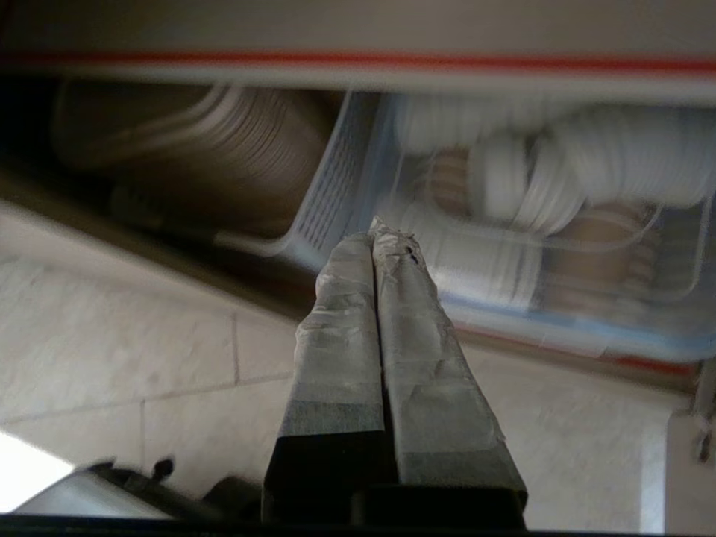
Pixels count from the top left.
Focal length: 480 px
Taking depth into account, the shelf at (375, 60) and the point at (218, 237) are 31.9 cm apart.
Straight-line distance, the point at (629, 286) to the point at (519, 157): 14.1 cm.
Of the point at (218, 237) and the shelf at (375, 60), the shallower in depth is the shelf at (375, 60).
The point at (702, 75) lies at roughly 19.7 cm from the camera.
Measured point to point, the point at (457, 204) and the point at (702, 75) are 25.4 cm apart.
In this image, the point at (131, 450) is behind the point at (457, 204) by roughly 34.7 cm.
Depth comparison of the point at (629, 286) and the point at (118, 190): the farther is the point at (118, 190).
